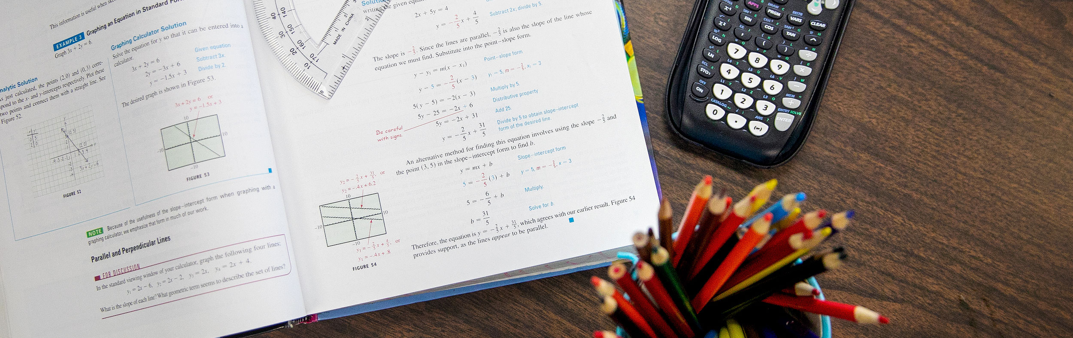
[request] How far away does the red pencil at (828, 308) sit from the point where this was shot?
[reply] approx. 34.8 centimetres
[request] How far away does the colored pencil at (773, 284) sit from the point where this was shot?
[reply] approx. 34.9 centimetres
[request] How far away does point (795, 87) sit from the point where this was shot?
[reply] approx. 51.9 centimetres
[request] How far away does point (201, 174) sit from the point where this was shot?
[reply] approx. 51.0 centimetres
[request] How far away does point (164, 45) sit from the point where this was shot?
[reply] approx. 52.2 centimetres
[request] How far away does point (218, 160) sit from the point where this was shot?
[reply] approx. 51.0 centimetres
